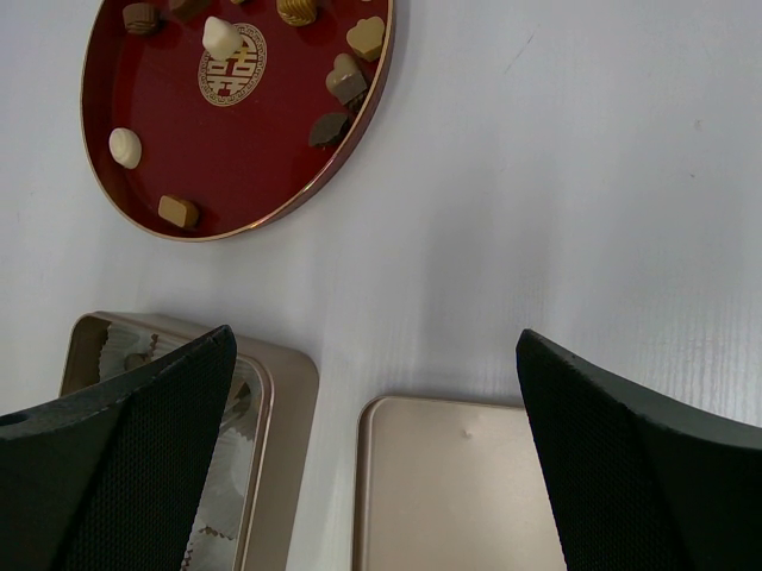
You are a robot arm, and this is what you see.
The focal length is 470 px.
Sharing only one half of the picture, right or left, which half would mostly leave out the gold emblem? Right.
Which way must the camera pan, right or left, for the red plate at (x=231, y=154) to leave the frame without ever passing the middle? Right.
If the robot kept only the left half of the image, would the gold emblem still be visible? Yes.
